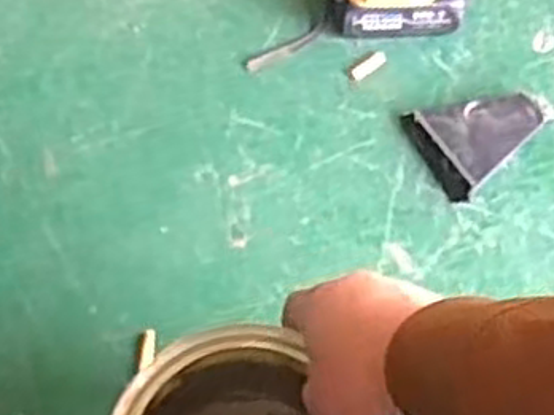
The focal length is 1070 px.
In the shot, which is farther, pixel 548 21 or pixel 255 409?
pixel 548 21

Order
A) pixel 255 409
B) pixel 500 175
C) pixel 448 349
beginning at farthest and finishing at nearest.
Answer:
pixel 500 175, pixel 255 409, pixel 448 349

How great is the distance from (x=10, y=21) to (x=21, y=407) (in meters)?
0.343

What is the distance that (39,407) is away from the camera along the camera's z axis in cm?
79.8

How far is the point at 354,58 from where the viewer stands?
0.923m

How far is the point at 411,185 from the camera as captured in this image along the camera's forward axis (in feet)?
2.868

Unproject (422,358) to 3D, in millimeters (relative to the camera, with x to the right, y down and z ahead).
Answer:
(66, 68, 482)

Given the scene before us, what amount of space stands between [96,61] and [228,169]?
0.156 m

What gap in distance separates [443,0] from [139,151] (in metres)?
0.286

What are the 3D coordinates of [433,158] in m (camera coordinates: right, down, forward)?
(0.130, -0.041, 0.876)

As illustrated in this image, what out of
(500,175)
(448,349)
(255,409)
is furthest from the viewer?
(500,175)

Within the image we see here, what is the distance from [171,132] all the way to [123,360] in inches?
7.73

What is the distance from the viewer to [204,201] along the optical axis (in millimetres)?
873

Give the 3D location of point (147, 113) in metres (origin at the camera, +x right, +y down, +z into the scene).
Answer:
(-0.108, -0.079, 0.908)

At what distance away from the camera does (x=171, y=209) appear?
2.860 feet

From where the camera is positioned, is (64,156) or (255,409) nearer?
(255,409)

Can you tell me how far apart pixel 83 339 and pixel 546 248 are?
1.207 feet

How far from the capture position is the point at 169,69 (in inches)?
36.30

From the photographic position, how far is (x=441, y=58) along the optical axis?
3.040ft

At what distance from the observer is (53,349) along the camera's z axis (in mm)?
820

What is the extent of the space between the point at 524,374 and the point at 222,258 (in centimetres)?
45.2

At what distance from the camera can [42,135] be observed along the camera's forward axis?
900 millimetres

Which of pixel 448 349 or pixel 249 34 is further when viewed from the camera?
pixel 249 34
